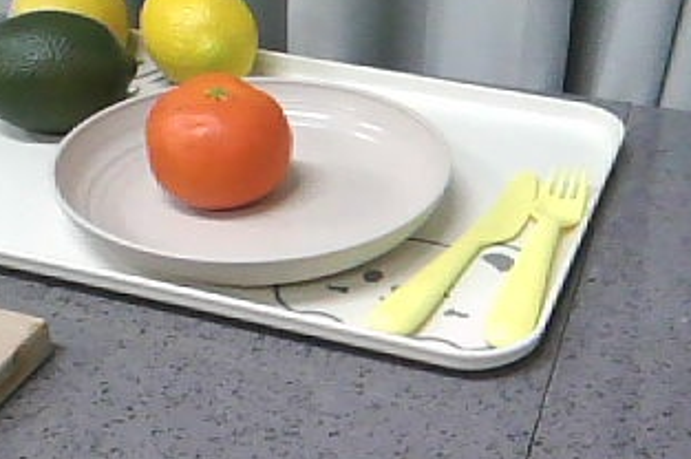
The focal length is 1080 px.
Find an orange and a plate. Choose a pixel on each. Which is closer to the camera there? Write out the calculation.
Orange: pixel (215, 133), depth ~ 51.6 cm
Plate: pixel (371, 166), depth ~ 60.0 cm
Depths: 51.6 < 60.0
Answer: orange
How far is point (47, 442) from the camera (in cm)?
41.8
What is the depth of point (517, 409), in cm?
44.2
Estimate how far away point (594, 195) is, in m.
0.56
